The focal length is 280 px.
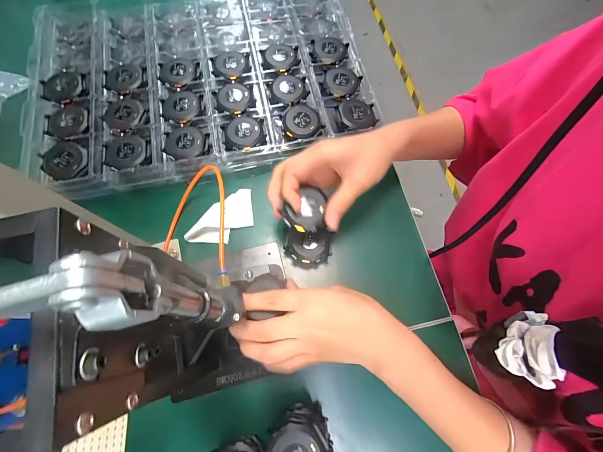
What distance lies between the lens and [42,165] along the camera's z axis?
32.8 cm

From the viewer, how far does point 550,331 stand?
0.22m

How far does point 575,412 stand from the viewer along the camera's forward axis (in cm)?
22.6

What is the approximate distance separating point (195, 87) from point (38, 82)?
0.20 meters

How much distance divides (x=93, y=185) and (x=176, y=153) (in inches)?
4.04

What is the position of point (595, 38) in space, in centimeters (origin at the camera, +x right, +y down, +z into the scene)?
(22.2, -14.1, 21.4)

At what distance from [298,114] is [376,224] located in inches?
7.00

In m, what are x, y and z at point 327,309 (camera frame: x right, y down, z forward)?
(0.023, 0.074, 0.252)

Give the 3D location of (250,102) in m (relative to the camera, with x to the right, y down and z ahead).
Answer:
(-0.066, -0.161, 0.371)

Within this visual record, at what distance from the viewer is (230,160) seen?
0.35 meters

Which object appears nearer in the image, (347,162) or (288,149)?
(347,162)

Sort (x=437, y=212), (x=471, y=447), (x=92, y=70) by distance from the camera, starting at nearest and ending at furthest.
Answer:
(x=471, y=447) → (x=92, y=70) → (x=437, y=212)

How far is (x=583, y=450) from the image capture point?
23.2cm

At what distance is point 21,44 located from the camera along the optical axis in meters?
0.54

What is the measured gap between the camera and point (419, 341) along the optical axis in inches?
10.11

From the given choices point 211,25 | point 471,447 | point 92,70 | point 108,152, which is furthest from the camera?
point 211,25

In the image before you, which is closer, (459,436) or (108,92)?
(459,436)

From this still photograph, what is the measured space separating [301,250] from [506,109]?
0.842 ft

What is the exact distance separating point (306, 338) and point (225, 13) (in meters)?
0.48

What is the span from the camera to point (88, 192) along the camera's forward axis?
339 millimetres

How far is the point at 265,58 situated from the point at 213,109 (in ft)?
0.36

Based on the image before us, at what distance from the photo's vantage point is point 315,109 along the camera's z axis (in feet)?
1.21
